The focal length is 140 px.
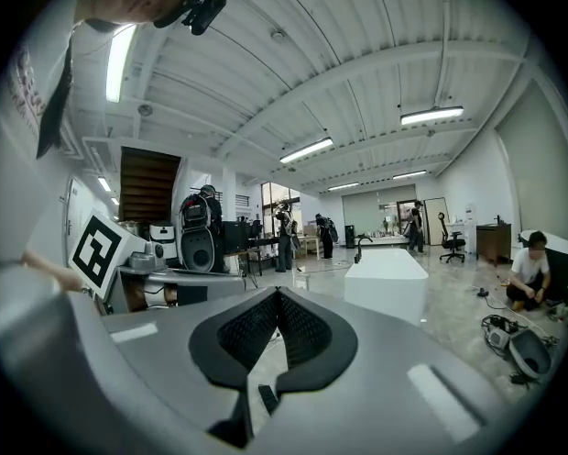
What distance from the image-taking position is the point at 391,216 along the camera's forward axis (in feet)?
16.197

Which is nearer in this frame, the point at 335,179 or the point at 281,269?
the point at 281,269

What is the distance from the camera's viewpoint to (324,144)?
2.178 metres

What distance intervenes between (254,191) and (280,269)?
3.550 metres

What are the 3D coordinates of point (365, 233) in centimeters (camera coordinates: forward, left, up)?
(560.5, -362.8, -27.1)

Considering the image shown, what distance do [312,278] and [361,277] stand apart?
5.616 feet

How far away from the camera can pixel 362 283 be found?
3.404 ft

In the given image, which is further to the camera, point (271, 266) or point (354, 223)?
point (354, 223)

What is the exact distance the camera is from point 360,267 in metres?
1.346

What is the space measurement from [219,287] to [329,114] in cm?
268.3

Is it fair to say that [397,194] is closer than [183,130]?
No

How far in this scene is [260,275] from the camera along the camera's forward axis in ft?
9.959

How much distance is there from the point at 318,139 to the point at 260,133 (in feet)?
3.851

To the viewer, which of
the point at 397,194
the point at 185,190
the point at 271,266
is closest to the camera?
the point at 185,190

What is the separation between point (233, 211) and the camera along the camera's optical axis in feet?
9.454

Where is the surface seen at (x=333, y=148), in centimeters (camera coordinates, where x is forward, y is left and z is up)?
(284.0, -114.2, 183.3)

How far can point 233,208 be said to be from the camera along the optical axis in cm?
288.9

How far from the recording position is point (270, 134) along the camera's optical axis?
229.9cm

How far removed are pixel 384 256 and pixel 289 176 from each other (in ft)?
12.151

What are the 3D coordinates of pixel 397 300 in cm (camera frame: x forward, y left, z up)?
(85.7, -90.9, -58.7)

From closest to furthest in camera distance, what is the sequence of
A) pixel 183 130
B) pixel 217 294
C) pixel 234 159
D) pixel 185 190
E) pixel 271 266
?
pixel 217 294, pixel 183 130, pixel 185 190, pixel 234 159, pixel 271 266

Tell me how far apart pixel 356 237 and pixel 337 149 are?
419.0 centimetres

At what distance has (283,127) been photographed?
2129mm
